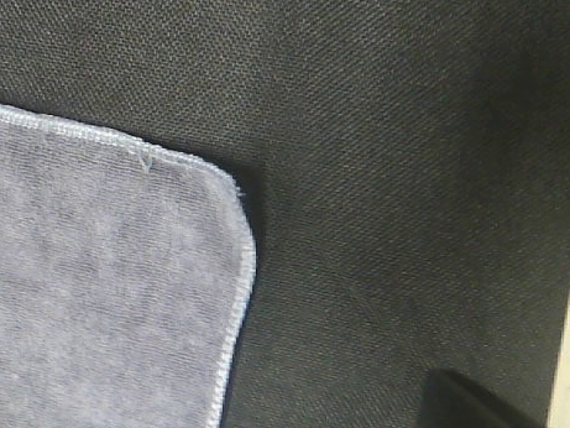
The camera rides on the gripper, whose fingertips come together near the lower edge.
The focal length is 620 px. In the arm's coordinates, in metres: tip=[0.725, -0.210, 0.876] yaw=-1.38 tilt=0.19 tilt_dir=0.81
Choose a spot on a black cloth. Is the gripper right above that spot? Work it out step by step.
Black cloth: at (402, 129)
Going straight down, the gripper lands at: (230, 269)
Offset right in the picture: about 0.062 m
Offset up in the picture: about 0.054 m
Picture right, in the arm's axes = (cos(yaw), sin(yaw)) = (cos(-1.38), sin(-1.38)) = (0.190, -0.982)
Picture up, in the arm's axes = (-sin(yaw), cos(yaw)) = (0.982, 0.190)
Move = offset right * picture right + offset up * picture up = 0.062 * (0.190, -0.982) + 0.054 * (0.982, 0.190) = (0.065, -0.051) m
New position = tip + move = (0.725, -0.210) + (0.065, -0.051) = (0.790, -0.261) m
Length of the move = sqrt(0.065^2 + (-0.051)^2) = 0.083 m
Lined up (within 0.02 m)? 0.083 >= 0.02, so no
